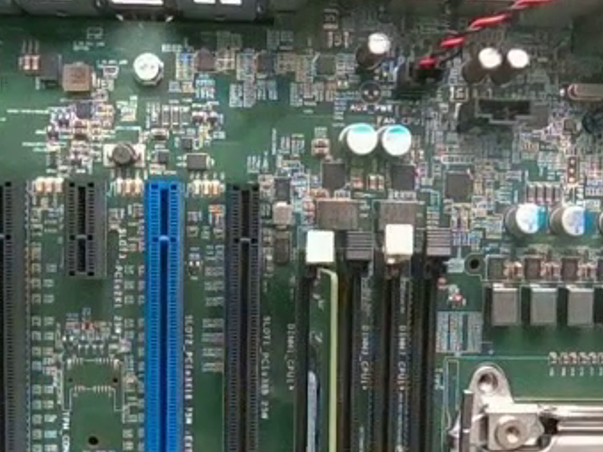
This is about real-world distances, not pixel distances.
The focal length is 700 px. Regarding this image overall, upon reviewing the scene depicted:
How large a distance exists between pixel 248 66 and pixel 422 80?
1.80 inches

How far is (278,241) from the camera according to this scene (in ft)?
0.606

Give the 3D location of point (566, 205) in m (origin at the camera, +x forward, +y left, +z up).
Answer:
(0.188, -0.071, 0.005)

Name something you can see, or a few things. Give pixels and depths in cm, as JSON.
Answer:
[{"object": "ram", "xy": [321, 392], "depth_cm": 18.5}]

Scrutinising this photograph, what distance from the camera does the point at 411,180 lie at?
0.188 m

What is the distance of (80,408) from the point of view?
0.184 m

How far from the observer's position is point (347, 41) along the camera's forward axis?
0.188m

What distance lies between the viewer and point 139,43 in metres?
0.184

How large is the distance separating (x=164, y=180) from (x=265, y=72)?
4.0 cm

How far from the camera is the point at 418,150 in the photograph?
19.0 centimetres

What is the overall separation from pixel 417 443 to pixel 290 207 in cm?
7.2

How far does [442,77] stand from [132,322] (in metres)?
0.101

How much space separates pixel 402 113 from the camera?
0.621 feet

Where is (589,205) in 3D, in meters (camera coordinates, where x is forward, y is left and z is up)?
(0.193, -0.079, 0.006)

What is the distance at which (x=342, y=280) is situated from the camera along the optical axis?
0.184 meters
